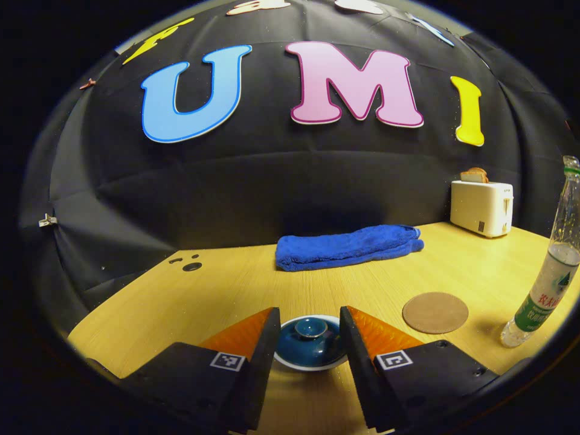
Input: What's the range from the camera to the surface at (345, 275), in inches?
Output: 12.5 in.
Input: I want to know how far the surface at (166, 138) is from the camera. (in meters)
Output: 0.345 m.
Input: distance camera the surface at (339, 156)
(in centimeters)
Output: 40.2 cm.
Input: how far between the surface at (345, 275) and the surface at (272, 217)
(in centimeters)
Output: 24.5 cm.
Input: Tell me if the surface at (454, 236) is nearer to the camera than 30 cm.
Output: No.
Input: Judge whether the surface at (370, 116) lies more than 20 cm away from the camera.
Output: Yes.
